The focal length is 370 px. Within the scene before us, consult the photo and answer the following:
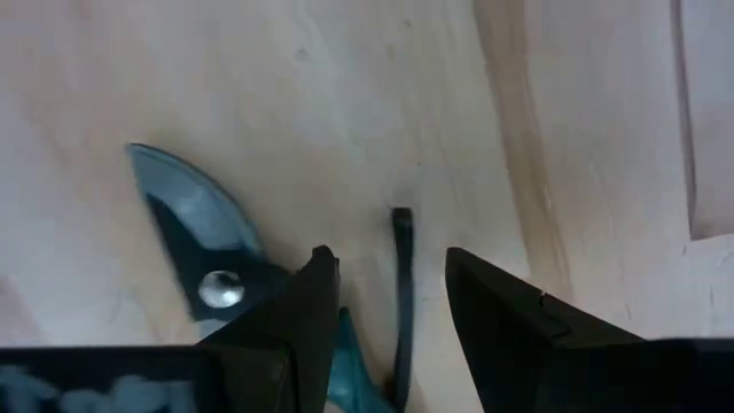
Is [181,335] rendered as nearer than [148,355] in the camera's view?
No

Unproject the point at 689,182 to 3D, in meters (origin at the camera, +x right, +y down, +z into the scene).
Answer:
(0.086, -0.005, 0.098)

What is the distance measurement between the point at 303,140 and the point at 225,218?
0.034 m

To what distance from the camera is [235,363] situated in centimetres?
4.1

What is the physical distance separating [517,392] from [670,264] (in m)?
0.072

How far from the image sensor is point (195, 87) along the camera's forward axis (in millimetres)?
107

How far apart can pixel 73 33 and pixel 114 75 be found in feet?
0.049

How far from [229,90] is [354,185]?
0.045 metres

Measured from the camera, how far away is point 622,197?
0.331ft

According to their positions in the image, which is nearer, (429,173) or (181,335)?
(429,173)

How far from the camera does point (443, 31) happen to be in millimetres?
94

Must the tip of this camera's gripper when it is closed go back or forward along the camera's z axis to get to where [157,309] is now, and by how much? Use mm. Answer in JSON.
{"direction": "forward", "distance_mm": 24}

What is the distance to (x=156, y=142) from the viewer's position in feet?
0.372

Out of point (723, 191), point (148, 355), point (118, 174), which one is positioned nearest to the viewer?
point (148, 355)

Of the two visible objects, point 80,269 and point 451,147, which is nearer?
point 451,147

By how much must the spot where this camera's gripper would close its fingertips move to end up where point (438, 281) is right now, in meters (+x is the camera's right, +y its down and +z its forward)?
(0.012, 0.006, 0.007)

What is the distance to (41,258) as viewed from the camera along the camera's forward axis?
13.3 centimetres

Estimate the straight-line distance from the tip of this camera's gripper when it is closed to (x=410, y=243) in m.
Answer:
0.007

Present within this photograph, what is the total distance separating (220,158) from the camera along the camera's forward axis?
0.112 m

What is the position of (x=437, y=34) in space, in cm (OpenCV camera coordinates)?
(1.8, -4.3, 9.5)

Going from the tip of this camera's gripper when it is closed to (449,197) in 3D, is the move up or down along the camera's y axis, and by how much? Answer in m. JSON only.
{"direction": "up", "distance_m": 0.020}

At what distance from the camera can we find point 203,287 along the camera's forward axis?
119 mm

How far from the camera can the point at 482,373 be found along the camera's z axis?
82 mm

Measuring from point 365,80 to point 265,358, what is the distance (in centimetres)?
7.5

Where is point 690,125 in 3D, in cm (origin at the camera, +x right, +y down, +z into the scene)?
(8.3, -2.0, 9.3)

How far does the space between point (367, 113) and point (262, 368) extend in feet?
0.239

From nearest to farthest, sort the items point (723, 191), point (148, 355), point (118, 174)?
point (148, 355)
point (723, 191)
point (118, 174)
